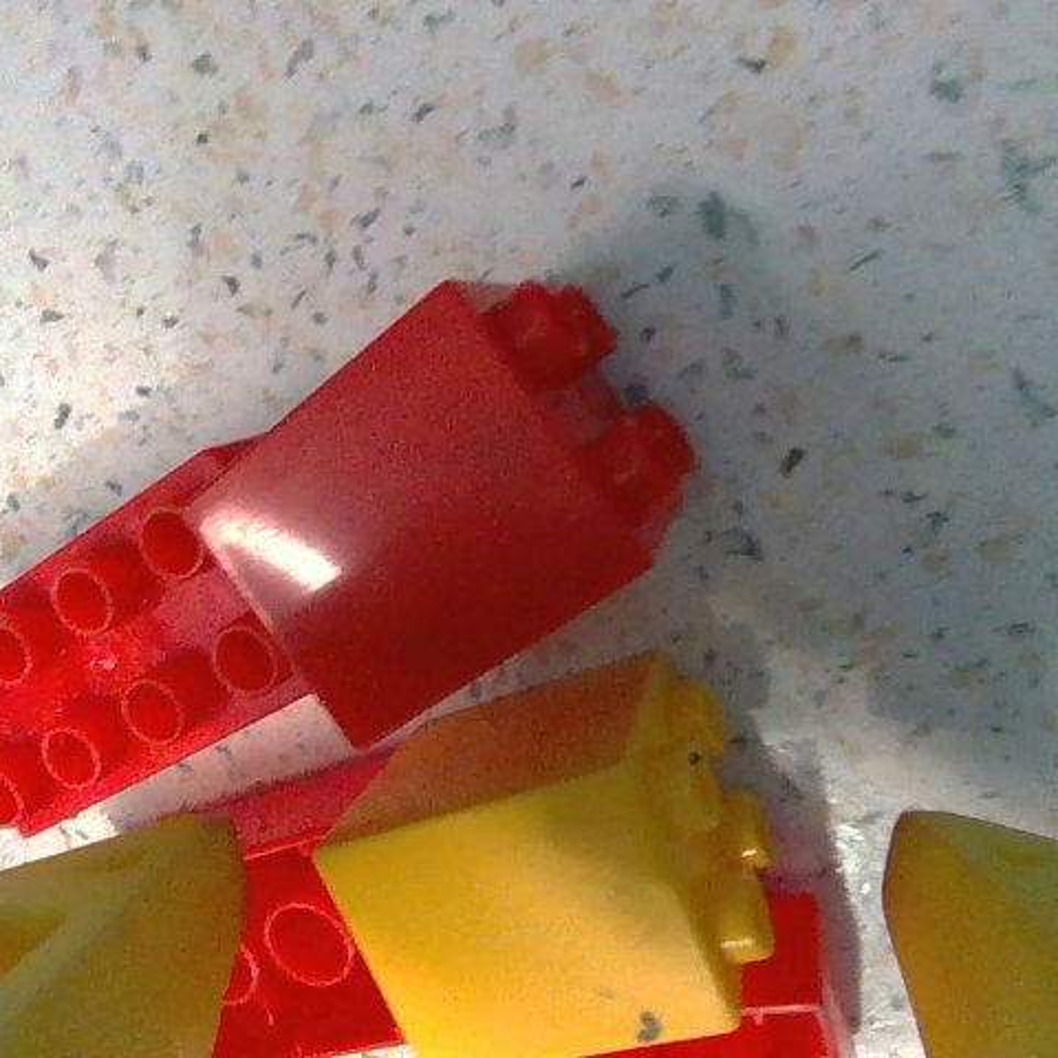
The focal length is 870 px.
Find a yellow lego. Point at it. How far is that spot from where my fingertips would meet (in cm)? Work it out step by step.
Where the fingertips would meet: at (562, 858), depth ~ 9.3 cm
Yellow lego: at (538, 876), depth ~ 8.8 cm
Forward = object depth - fingertip depth = 8.8 - 9.3 = -0.5 cm
Right of the fingertips ~ -0.3 cm
Down from the fingertips ~ 0.0 cm
Total distance = sqrt(forward**2 + right**2 + down**2) = sqrt((-0.5)**2 + (-0.3)**2 + 0.0**2) = 0.6 cm
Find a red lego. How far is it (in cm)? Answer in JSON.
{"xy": [466, 490], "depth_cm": 8.0}
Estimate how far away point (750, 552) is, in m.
0.106
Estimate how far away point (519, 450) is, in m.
0.078
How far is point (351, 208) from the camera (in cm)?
10.7
